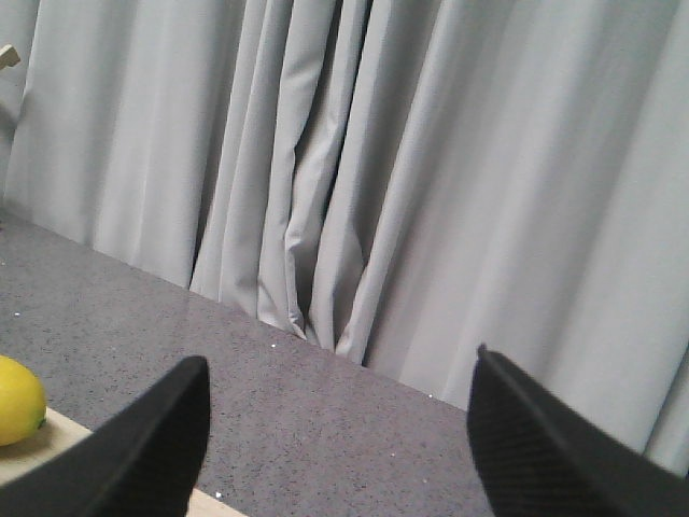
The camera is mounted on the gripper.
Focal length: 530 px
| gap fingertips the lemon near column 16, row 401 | 37.0 centimeters |
